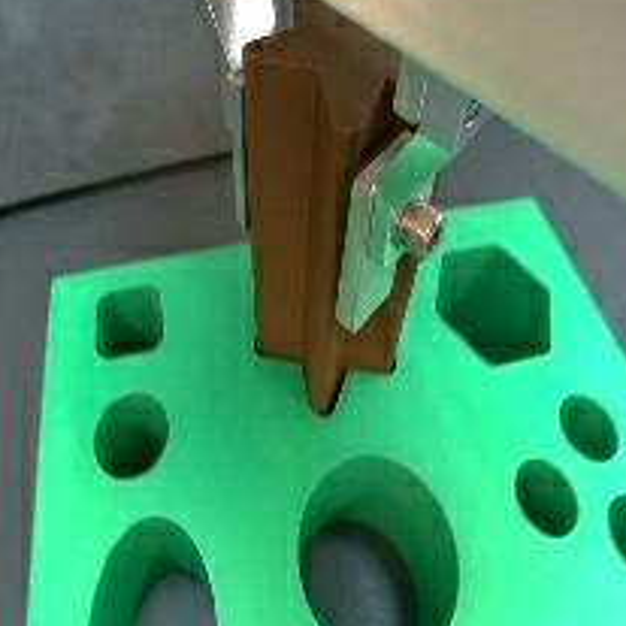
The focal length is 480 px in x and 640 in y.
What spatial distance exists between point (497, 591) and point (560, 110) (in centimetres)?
12.1

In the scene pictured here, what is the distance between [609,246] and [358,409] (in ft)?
0.71

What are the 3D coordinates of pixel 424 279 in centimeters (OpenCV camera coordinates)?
(4.9, -1.1, 21.3)

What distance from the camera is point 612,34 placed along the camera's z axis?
0.223 ft

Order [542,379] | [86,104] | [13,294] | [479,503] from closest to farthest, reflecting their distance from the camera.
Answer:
[479,503] < [542,379] < [13,294] < [86,104]

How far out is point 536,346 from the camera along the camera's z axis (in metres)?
0.22

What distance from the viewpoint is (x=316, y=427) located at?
0.17 metres

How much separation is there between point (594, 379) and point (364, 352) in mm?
98

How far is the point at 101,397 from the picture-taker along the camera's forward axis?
0.17 metres

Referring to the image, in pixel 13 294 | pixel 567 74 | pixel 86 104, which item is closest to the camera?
pixel 567 74

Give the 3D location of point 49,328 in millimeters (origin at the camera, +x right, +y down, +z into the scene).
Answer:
(-106, 4, 184)

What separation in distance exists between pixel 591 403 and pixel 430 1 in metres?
0.16

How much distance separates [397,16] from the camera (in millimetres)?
81

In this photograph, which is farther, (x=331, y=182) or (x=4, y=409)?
(x=4, y=409)

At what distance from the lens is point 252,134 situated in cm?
12.7

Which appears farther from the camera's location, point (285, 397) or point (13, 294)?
point (13, 294)

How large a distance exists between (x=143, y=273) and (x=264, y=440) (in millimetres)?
80

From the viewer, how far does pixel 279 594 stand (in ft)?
0.48

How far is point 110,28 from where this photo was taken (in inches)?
10.92

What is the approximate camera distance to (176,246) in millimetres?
276

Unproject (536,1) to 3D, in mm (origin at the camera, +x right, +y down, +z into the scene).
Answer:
(31, -33, 70)

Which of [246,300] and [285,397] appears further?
[246,300]

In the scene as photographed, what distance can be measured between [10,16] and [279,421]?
0.24m
